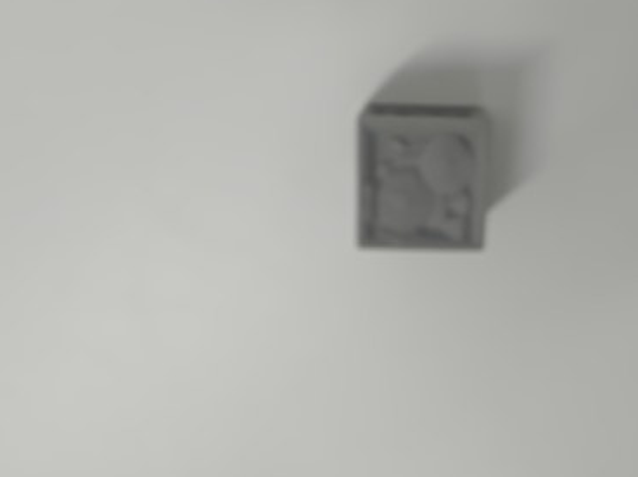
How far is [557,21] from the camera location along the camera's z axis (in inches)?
15.29

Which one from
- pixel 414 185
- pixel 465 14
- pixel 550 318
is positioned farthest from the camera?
pixel 550 318

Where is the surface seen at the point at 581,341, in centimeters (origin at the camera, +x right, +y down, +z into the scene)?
(12.9, 5.1, 42.0)

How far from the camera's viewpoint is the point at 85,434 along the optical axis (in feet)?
1.515

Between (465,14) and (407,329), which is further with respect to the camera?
(407,329)

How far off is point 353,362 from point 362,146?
0.126 metres

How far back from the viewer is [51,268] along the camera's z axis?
0.443 m

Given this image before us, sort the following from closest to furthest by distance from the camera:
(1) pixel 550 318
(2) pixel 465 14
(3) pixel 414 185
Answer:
(3) pixel 414 185, (2) pixel 465 14, (1) pixel 550 318

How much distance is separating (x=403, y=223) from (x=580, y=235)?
0.100 meters

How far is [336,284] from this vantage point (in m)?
0.427

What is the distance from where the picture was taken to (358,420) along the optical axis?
443 mm

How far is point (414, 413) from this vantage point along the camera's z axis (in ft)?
1.439

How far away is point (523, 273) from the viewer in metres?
0.415

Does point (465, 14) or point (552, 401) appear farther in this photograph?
point (552, 401)

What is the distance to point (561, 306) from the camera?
1.368 ft

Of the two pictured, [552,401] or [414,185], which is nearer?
[414,185]

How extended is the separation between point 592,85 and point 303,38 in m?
0.132

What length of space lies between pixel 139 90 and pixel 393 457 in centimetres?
21.8

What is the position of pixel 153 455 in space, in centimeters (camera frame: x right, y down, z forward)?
(-8.6, 11.3, 46.0)

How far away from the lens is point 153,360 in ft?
1.469

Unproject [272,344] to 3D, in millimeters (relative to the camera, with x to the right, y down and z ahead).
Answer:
(-23, 53, 439)

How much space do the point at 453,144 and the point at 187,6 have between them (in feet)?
0.457

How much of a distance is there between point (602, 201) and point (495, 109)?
67 mm
